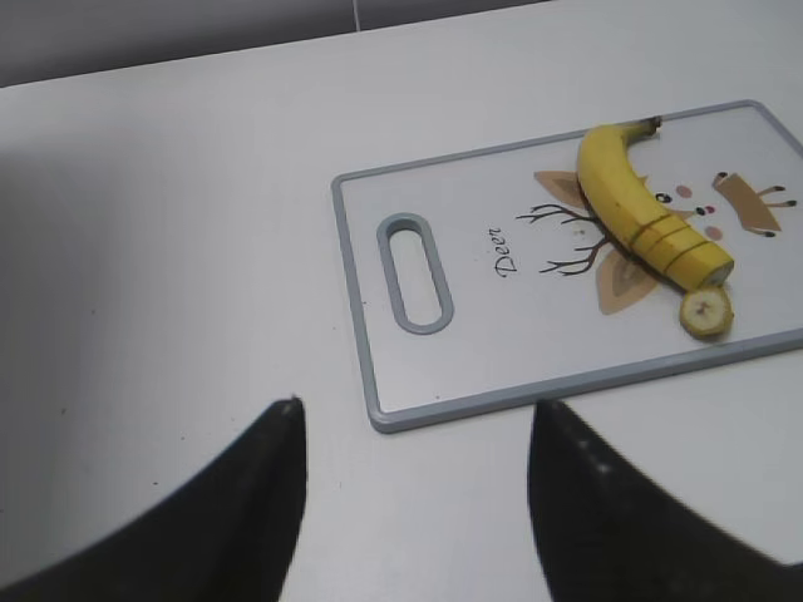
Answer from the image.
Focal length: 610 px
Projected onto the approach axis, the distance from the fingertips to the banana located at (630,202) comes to 30.0 centimetres.
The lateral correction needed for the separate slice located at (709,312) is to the right.
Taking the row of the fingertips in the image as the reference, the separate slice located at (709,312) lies above it.
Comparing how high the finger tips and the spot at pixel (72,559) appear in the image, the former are higher.
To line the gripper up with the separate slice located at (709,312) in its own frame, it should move 17.8 centimetres to the right and 7.6 centimetres down.
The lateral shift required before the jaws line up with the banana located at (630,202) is 14.3 centimetres to the right.
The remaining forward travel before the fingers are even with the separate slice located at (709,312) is 24.3 centimetres.
